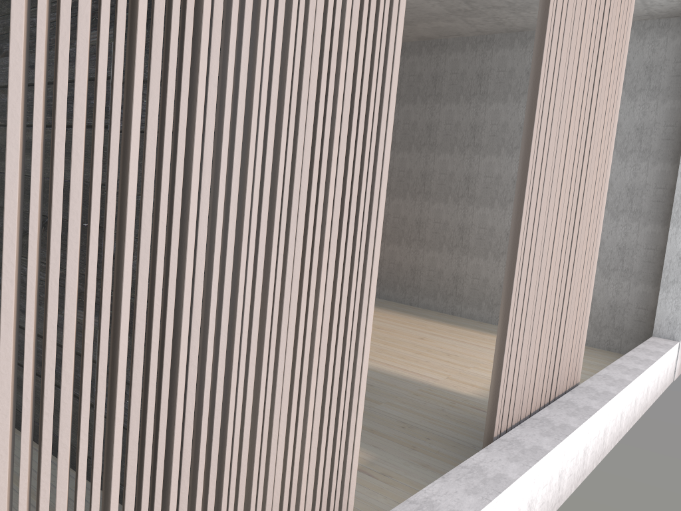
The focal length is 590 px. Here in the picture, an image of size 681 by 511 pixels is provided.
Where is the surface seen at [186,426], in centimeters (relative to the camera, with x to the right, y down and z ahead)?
(-28, 31, 108)

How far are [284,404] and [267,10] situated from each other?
0.81 m

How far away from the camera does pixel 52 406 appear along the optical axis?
870 millimetres

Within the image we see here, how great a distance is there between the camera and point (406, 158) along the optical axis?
20.6 ft

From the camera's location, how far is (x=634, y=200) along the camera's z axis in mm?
4919

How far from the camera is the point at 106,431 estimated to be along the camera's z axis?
39.7 inches

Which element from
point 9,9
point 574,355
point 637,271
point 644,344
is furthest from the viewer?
point 637,271

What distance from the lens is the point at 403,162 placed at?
20.7ft

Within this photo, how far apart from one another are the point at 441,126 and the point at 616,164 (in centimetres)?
174

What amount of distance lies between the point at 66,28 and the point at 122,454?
1618 millimetres

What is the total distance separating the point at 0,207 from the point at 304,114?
1969 millimetres

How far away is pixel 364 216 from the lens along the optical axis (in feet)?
4.67

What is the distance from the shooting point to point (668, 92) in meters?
4.75

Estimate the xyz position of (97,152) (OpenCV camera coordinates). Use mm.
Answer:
(-359, -153, 872)

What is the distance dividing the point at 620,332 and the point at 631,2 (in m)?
2.98

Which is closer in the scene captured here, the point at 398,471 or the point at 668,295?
the point at 398,471

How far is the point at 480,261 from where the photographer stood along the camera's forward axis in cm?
579

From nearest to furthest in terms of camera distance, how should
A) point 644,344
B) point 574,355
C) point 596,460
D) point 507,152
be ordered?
1. point 596,460
2. point 574,355
3. point 644,344
4. point 507,152

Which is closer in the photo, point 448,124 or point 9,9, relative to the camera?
point 9,9

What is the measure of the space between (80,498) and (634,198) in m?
4.99

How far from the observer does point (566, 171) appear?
2.52m

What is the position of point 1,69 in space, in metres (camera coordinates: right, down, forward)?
(-1.46, -0.80, 2.53)

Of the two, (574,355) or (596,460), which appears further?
(574,355)
